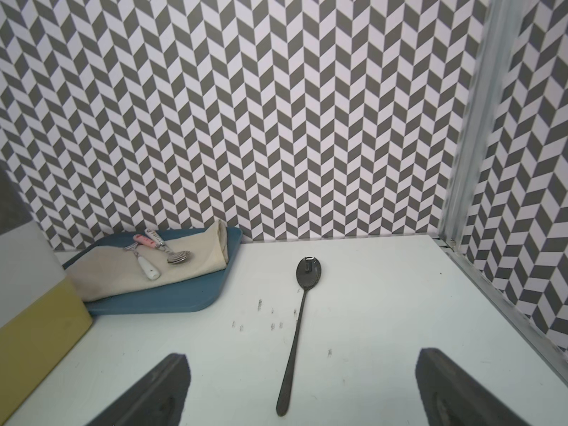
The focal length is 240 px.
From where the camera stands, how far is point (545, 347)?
0.929ft

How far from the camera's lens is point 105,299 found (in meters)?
0.36

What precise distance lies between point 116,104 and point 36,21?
0.14 metres

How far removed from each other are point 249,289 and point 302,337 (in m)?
0.11

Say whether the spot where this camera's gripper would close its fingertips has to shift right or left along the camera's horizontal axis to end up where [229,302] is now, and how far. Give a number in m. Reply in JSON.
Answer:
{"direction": "left", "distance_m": 0.084}

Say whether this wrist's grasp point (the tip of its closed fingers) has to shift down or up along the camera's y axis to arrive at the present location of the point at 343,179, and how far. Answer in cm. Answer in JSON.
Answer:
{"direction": "up", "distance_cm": 11.3}

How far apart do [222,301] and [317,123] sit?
1.035ft

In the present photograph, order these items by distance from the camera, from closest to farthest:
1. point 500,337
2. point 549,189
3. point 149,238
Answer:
point 500,337 < point 549,189 < point 149,238

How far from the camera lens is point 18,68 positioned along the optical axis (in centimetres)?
40.3

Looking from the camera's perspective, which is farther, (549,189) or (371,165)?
(371,165)

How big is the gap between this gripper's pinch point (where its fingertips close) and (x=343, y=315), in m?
0.24

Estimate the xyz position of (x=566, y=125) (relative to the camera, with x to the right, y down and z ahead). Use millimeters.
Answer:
(340, -99, 286)

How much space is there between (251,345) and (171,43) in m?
0.43

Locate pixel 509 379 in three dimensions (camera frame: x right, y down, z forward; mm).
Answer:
(223, 154, 226)

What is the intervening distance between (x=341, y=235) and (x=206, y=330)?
31.2 centimetres

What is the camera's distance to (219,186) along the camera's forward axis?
0.47m

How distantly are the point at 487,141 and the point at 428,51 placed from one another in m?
0.17

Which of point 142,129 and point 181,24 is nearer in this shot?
point 181,24

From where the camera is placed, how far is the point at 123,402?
0.06 m

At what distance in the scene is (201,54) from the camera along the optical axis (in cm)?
38.9

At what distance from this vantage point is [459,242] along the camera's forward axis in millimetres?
465

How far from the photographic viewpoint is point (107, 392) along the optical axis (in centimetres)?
24.2

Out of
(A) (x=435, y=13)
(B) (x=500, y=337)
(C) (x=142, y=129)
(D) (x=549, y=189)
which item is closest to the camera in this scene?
(B) (x=500, y=337)

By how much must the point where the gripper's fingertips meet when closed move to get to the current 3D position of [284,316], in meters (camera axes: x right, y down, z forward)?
(-0.004, 0.075, 0.220)

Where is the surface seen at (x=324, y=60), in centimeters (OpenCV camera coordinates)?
(6.5, -22.6, 38.8)

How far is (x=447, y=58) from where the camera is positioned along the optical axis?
1.245 ft
